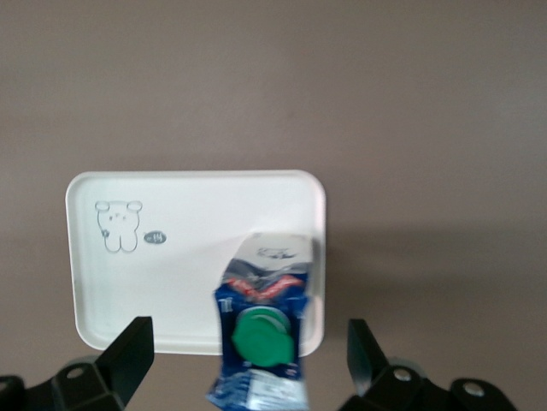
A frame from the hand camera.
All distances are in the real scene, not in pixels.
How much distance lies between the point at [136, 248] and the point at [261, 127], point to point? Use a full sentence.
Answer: Measured point to point, the point at [136, 248] and the point at [261, 127] are 21.1 centimeters apart.
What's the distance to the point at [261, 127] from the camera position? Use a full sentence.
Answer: The estimated depth of the point at [261, 127] from the camera is 37.5 centimeters.
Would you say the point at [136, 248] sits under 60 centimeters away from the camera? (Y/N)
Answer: Y.
